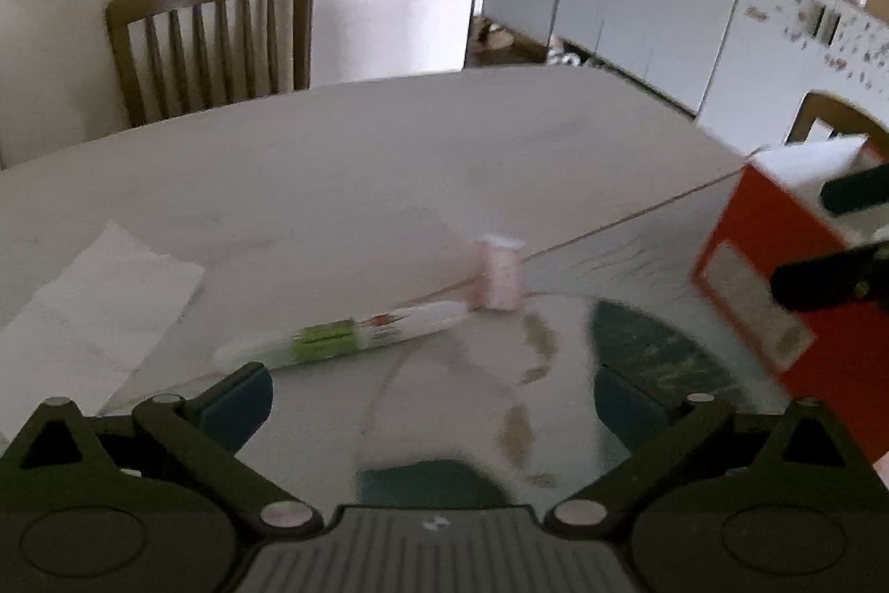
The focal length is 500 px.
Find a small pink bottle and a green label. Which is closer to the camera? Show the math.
Small pink bottle: at (499, 272), depth: about 29.5 cm
Green label: at (347, 333), depth: about 26.0 cm
Compare the depths: 26.0 < 29.5
Answer: green label
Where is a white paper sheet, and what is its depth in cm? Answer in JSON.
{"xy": [86, 317], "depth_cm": 25.7}
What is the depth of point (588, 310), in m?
0.31
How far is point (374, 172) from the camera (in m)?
0.40
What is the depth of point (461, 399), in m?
0.26
